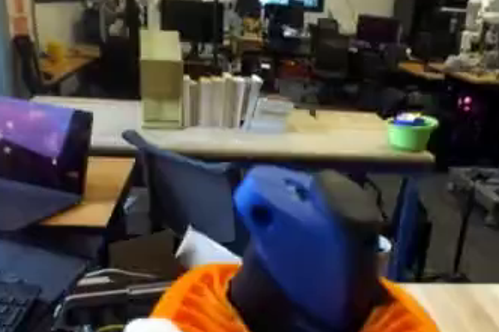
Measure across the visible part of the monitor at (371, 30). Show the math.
Physical size ≈ 44.5 cm
Edge pixels: (356, 30), (400, 30)
Size in pixels = 400 - 356 = 44 px
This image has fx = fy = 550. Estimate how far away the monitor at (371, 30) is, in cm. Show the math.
Depth = focal length × physical size / size in pixels = 550 × 44.5 / 44 = 556.2 cm
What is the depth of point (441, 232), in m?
3.459
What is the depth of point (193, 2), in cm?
525.1
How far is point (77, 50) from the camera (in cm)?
505.9
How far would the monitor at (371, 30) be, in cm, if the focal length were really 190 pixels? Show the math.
Depth = focal length × physical size / size in pixels = 190 × 44.5 / 44 = 192.2 cm
